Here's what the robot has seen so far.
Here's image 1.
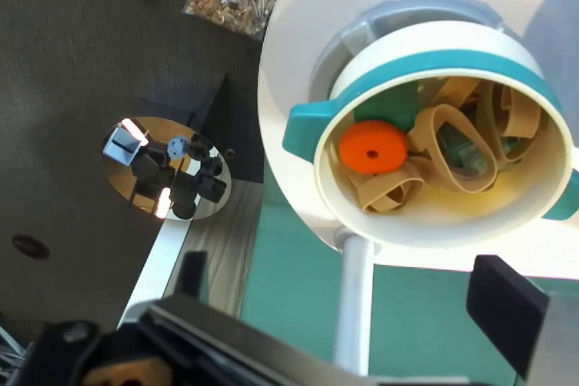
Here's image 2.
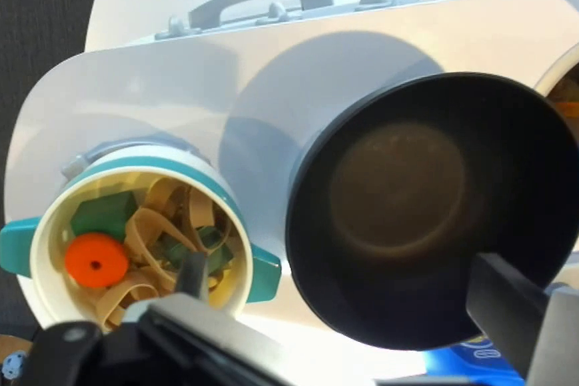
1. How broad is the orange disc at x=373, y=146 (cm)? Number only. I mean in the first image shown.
3.7
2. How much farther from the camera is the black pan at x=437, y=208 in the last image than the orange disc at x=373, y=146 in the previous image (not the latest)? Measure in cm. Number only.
6.7
